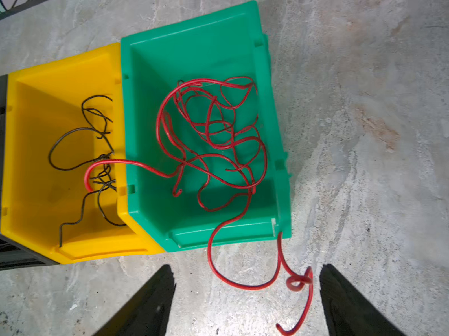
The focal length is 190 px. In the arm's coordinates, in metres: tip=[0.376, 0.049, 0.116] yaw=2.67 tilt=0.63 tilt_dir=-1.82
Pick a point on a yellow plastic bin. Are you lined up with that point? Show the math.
Yellow plastic bin: at (44, 193)
Where the gripper would land if it went straight down: (257, 239)
Error right in the image ≈ -0.210 m
Error up in the image ≈ 0.041 m
Image right, in the arm's axes = (cos(yaw), sin(yaw)) = (cos(2.67), sin(2.67)) = (-0.891, 0.454)
Image up, in the arm's axes = (-sin(yaw), cos(yaw)) = (-0.454, -0.891)
Move = error right * image right + error up * image up = -0.210 * (-0.891, 0.454) + 0.041 * (-0.454, -0.891) = (0.168, -0.132) m
Goal = tip + move = (0.376, 0.049) + (0.168, -0.132) = (0.544, -0.083) m
Distance to move = sqrt(0.168^2 + (-0.132)^2) = 0.214 m
Lined up (within 0.02 m)? 0.214 >= 0.02, so no
